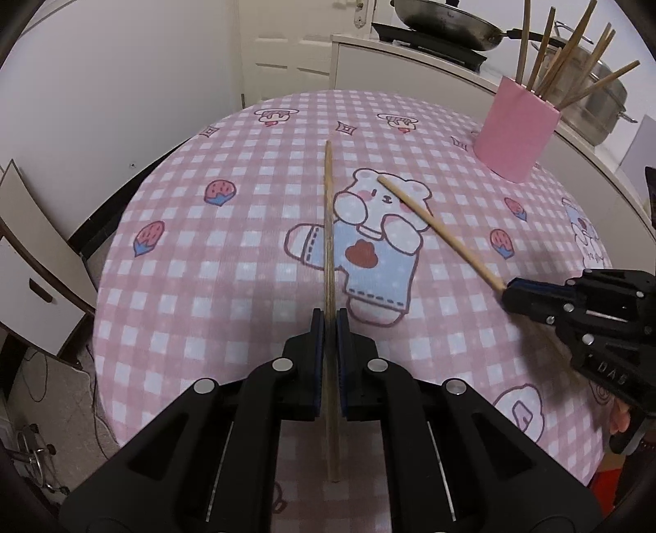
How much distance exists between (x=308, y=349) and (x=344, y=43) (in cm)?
63.3

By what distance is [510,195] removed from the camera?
0.215 meters

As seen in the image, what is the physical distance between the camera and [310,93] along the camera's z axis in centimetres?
31.4

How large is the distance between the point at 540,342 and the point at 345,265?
0.152 m

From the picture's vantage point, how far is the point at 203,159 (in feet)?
0.674

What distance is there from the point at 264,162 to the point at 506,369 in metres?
0.239

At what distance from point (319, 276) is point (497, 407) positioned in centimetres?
13.5

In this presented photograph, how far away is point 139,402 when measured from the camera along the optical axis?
0.291ft

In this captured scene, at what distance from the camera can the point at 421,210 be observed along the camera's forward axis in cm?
17.9

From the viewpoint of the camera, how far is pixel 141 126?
3.122 feet

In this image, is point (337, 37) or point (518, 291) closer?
point (518, 291)

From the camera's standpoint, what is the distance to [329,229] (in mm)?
164

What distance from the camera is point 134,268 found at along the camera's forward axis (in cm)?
13.5

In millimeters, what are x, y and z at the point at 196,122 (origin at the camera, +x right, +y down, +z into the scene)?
(-830, -810, 1263)

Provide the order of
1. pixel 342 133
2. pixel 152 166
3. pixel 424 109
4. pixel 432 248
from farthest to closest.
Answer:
pixel 152 166 → pixel 424 109 → pixel 342 133 → pixel 432 248

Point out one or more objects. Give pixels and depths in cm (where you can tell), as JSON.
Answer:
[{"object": "pink checked cloth", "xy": [245, 254], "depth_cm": 14.9}, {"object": "wooden chopstick", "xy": [328, 229], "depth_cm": 16.4}, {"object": "pink cup", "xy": [516, 131], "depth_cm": 18.9}, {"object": "pan", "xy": [446, 29]}, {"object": "steel pot", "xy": [603, 110]}, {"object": "white door", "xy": [286, 49], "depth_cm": 96.0}]

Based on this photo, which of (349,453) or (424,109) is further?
(424,109)

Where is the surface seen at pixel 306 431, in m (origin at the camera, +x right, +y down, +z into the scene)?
(-0.011, 0.083, 0.096)
